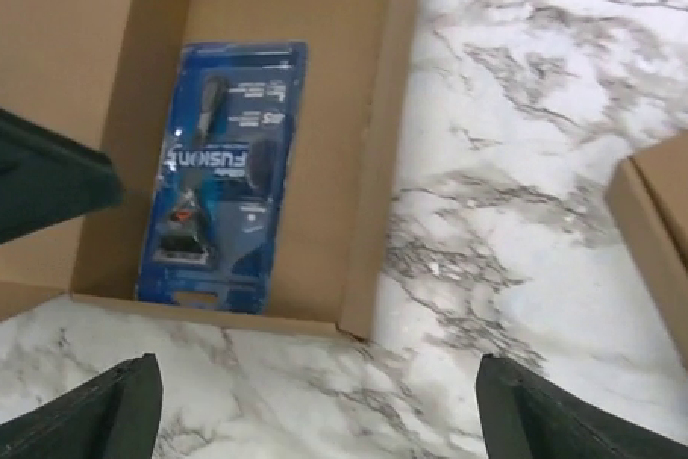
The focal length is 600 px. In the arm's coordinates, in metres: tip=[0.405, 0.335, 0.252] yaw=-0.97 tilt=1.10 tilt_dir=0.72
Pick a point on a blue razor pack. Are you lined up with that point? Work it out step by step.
Blue razor pack: pixel (218, 196)
Going straight down, the gripper lands at: (421, 405)
Gap right in the picture ≈ -0.131 m
Gap up in the picture ≈ 0.145 m
Picture right, in the arm's axes = (cos(yaw), sin(yaw)) = (cos(-0.97), sin(-0.97)) = (0.565, -0.825)
Picture up, in the arm's axes = (-sin(yaw), cos(yaw)) = (0.825, 0.565)
Move = gap right · picture right + gap up · picture up = -0.131 · (0.565, -0.825) + 0.145 · (0.825, 0.565) = (0.046, 0.190) m
New position = tip + move = (0.405, 0.335) + (0.046, 0.190) = (0.451, 0.525) m
Distance to move = √(0.046² + 0.190²) = 0.195 m
Lined up (within 0.02 m)? 0.195 ≥ 0.02, so no
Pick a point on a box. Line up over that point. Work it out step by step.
Box: pixel (59, 24)
Going straight down, the gripper lands at: (421, 405)
Gap right in the picture ≈ -0.229 m
Gap up in the picture ≈ 0.260 m
Picture right, in the arm's axes = (cos(yaw), sin(yaw)) = (cos(-0.97), sin(-0.97)) = (0.565, -0.825)
Picture up, in the arm's axes = (-sin(yaw), cos(yaw)) = (0.825, 0.565)
Move = gap right · picture right + gap up · picture up = -0.229 · (0.565, -0.825) + 0.260 · (0.825, 0.565) = (0.085, 0.336) m
New position = tip + move = (0.405, 0.335) + (0.085, 0.336) = (0.490, 0.671) m
Distance to move = √(0.085² + 0.336²) = 0.347 m
Lined up to begin with (within 0.02 m)? 0.347 ≥ 0.02, so no
